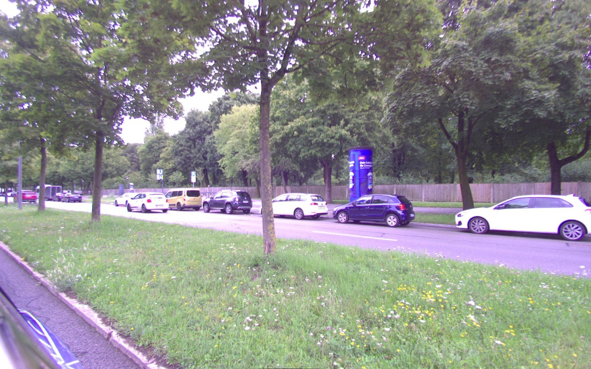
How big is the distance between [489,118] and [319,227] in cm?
953

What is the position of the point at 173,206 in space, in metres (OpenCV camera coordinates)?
(-8.03, 1.51, 20.94)

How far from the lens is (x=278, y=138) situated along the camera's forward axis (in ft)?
75.5

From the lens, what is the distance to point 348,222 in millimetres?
14942

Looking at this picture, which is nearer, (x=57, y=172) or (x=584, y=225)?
(x=584, y=225)

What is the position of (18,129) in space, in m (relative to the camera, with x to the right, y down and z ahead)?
(-12.58, -2.43, 14.18)

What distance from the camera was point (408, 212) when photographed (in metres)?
13.3

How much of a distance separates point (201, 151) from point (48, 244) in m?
58.2

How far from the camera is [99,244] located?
278 inches

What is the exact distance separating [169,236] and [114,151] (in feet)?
12.6

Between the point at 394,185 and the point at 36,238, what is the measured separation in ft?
107

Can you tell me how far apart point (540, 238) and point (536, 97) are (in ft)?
15.1

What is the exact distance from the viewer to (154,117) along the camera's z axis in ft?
39.7

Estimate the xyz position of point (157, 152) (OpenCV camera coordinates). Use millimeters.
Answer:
(-33779, -7729, 77717)

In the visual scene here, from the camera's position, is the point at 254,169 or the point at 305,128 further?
the point at 254,169

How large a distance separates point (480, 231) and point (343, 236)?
18.1 ft

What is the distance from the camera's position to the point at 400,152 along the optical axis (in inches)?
1482

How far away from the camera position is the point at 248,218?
18535mm

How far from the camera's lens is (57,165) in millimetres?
70048

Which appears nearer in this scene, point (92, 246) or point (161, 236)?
point (92, 246)

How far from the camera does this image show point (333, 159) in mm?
26560

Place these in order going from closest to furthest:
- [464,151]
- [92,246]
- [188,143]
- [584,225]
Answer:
[92,246], [584,225], [464,151], [188,143]

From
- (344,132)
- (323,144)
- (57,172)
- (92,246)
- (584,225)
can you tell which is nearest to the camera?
(92,246)
